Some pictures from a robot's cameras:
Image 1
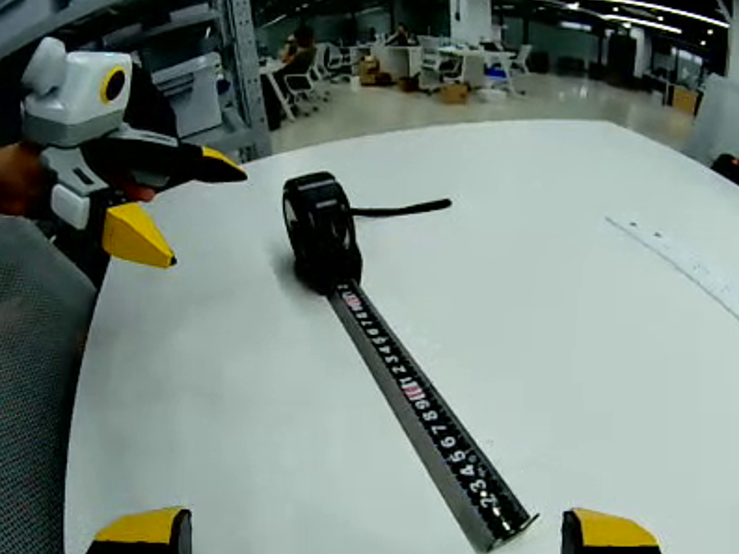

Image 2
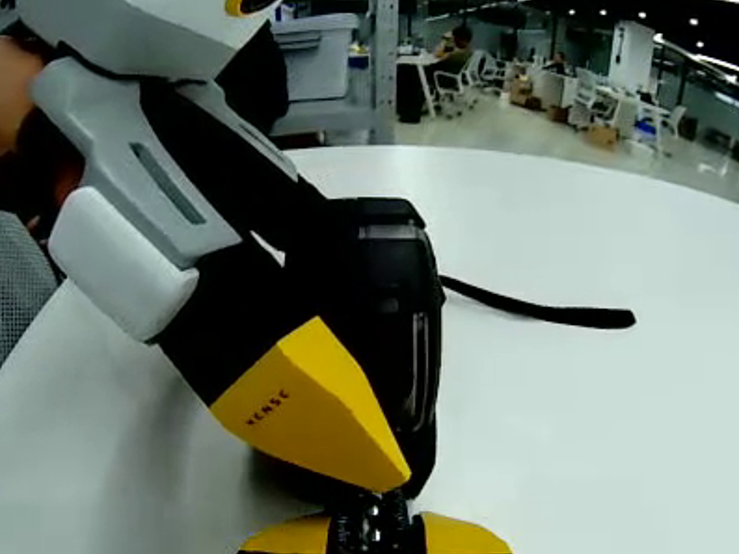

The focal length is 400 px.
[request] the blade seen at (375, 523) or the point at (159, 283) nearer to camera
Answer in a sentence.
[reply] Of the blade seen at (375, 523) and the point at (159, 283), nearest the camera position is the point at (159, 283).
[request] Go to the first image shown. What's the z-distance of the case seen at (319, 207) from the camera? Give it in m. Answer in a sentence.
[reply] The range from the camera to the case seen at (319, 207) is 0.296m.
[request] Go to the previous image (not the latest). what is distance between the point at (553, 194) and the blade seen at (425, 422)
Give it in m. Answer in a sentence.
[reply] In the real scene, the point at (553, 194) and the blade seen at (425, 422) are separated by 0.383m, point to point.
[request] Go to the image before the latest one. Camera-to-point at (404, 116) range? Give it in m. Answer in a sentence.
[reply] The scene depth at the point at (404, 116) is 3.691m.
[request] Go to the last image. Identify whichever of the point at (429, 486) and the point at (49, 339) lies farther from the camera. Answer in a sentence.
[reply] Measured from the camera, the farther of the point at (429, 486) and the point at (49, 339) is the point at (49, 339).
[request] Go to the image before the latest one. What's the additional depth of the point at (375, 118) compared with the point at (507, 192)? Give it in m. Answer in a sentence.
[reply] The offset in depth of the point at (375, 118) relative to the point at (507, 192) is 3.234m.
